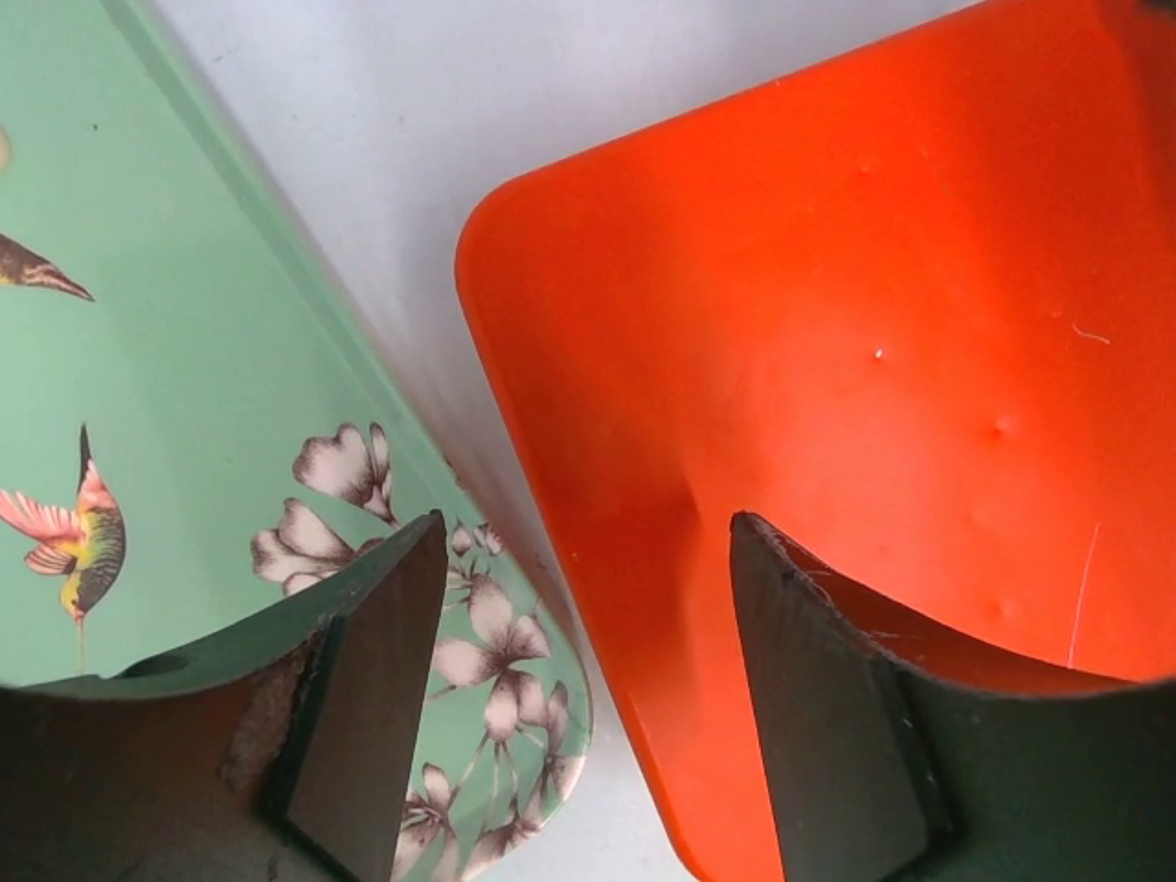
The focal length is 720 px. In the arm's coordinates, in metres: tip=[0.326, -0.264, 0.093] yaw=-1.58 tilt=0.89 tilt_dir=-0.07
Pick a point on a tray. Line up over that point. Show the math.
Tray: pixel (210, 445)
Where the gripper would land: (581, 524)
Error right in the image ≈ -0.110 m
Error up in the image ≈ 0.020 m
Image right, in the arm's axes = (cos(yaw), sin(yaw)) = (cos(-1.58), sin(-1.58)) = (-0.009, -1.000)
Image up, in the arm's axes = (-sin(yaw), cos(yaw)) = (1.000, -0.009)
Move = error right · image right + error up · image up = -0.110 · (-0.009, -1.000) + 0.020 · (1.000, -0.009) = (0.021, 0.110) m
Goal = tip + move = (0.326, -0.264) + (0.021, 0.110) = (0.347, -0.154) m
Distance to move = √(0.021² + 0.110²) = 0.112 m
Lined up before moving (within 0.02 m)? 0.112 ≥ 0.02, so no
